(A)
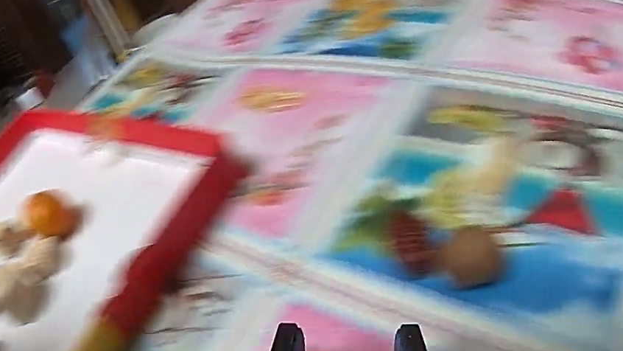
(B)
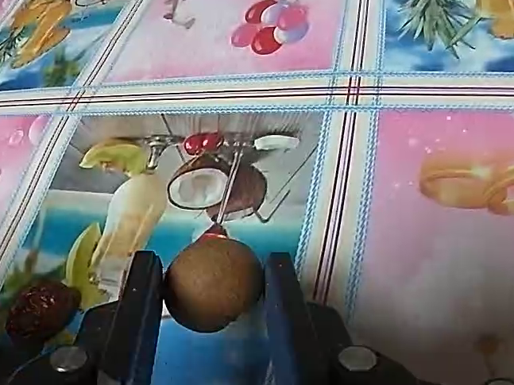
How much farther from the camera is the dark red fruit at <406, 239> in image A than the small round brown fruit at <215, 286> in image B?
60 millimetres
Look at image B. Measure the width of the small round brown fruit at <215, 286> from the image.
Around 25 millimetres
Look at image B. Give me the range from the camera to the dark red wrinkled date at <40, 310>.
Around 166 millimetres
